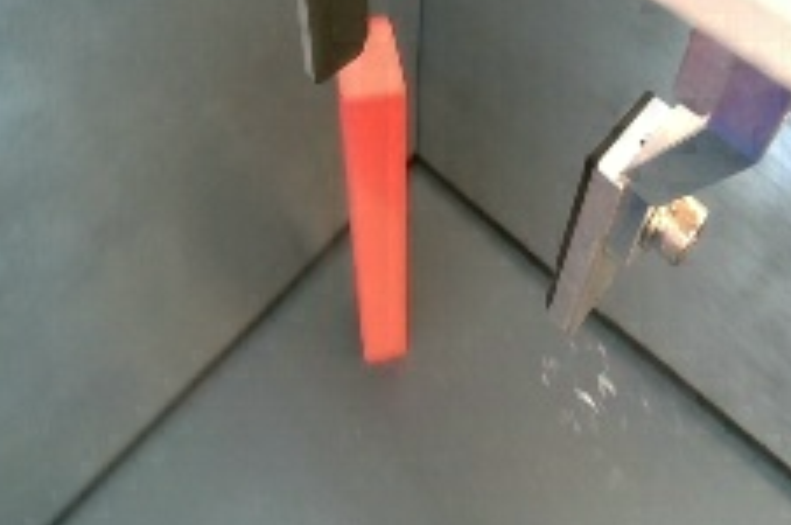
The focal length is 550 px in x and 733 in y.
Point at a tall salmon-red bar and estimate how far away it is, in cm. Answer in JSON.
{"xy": [372, 89], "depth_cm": 22.3}
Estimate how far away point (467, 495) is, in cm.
29.8
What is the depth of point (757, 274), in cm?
30.1
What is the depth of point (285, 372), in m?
0.334
